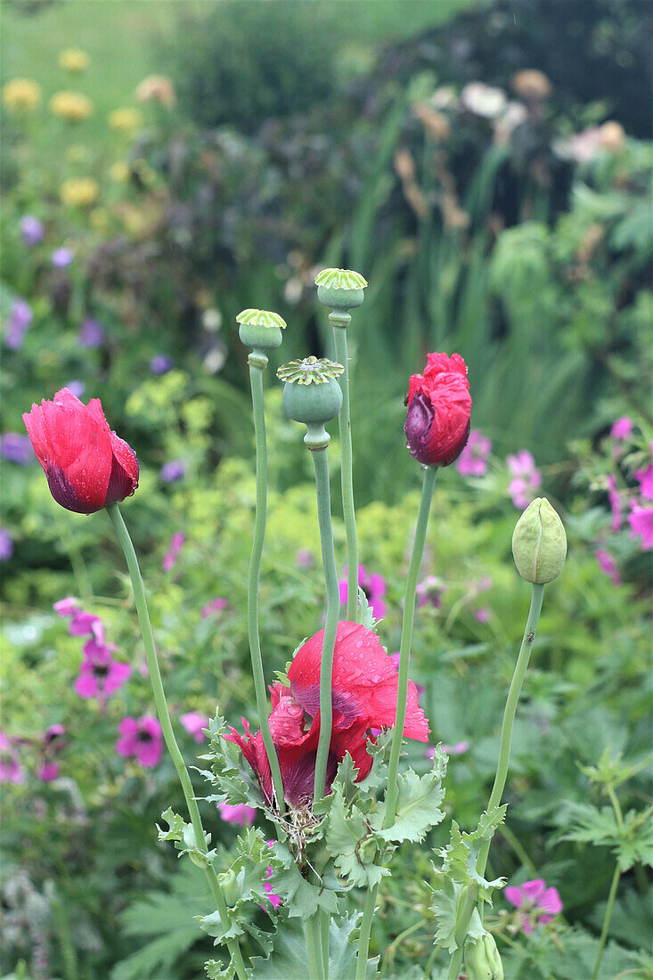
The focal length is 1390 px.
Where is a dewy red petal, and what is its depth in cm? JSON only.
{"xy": [80, 453], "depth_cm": 56.4}
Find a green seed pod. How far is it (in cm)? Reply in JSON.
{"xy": [312, 396], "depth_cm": 52.4}
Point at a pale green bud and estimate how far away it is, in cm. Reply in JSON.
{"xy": [539, 543], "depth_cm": 56.3}
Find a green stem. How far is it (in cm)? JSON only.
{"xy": [255, 576], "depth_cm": 57.4}
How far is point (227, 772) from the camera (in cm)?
59.9
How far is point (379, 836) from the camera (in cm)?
58.2
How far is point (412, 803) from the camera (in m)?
0.609
